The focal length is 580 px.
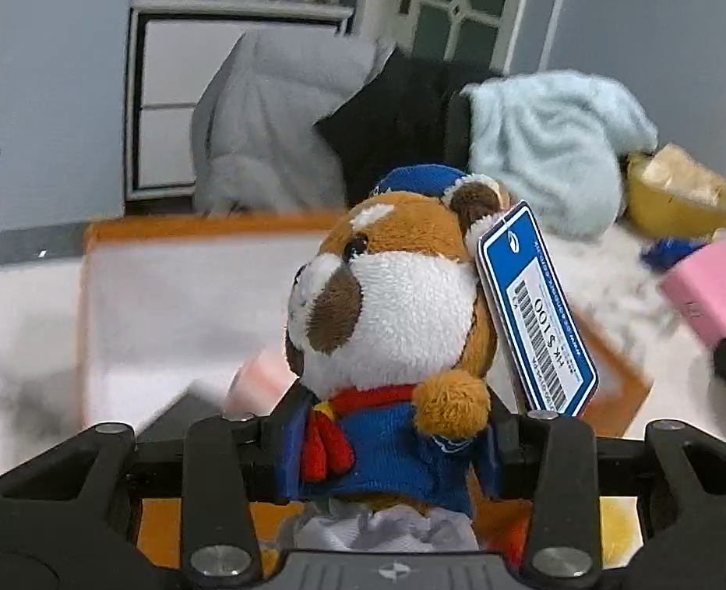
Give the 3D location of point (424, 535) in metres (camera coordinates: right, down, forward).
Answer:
(0.012, 0.048, 0.109)

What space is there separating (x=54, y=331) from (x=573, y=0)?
46.52 inches

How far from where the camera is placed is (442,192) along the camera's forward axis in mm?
144

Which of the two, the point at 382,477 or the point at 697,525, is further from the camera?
the point at 382,477

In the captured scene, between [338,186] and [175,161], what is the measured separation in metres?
1.147

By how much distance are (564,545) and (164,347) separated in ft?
1.278

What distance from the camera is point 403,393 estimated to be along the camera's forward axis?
0.381 feet

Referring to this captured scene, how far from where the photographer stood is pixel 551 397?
0.443ft

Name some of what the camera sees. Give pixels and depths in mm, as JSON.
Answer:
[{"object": "plush toy", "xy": [394, 324], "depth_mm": 117}]

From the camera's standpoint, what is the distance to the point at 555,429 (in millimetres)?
97

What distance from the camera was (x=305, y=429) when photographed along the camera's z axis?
0.371 ft

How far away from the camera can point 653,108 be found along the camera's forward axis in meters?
0.970

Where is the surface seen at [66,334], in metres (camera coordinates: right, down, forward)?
(-0.235, 0.035, 0.419)

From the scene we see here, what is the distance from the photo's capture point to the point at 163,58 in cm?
165.1

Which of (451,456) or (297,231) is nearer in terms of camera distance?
(451,456)

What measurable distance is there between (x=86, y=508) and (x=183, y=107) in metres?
1.911

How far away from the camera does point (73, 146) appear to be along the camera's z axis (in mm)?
1630
